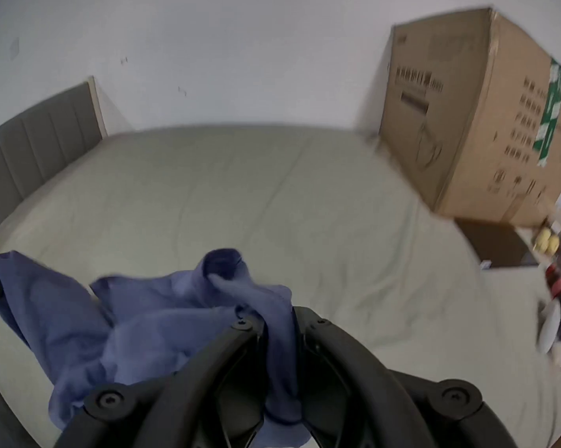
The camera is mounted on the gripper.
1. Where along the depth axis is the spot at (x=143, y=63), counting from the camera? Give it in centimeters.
The spot at (x=143, y=63) sits about 78.1cm away.
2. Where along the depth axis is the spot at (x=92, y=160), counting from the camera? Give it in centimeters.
The spot at (x=92, y=160) sits about 80.6cm away.
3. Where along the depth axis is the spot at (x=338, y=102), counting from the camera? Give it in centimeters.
The spot at (x=338, y=102) sits about 86.0cm away.
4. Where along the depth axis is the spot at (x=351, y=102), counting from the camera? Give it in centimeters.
The spot at (x=351, y=102) sits about 85.3cm away.
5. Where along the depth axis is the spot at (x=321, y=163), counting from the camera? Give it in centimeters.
The spot at (x=321, y=163) sits about 72.2cm away.
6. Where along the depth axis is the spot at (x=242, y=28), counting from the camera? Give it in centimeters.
The spot at (x=242, y=28) sits about 69.4cm away.
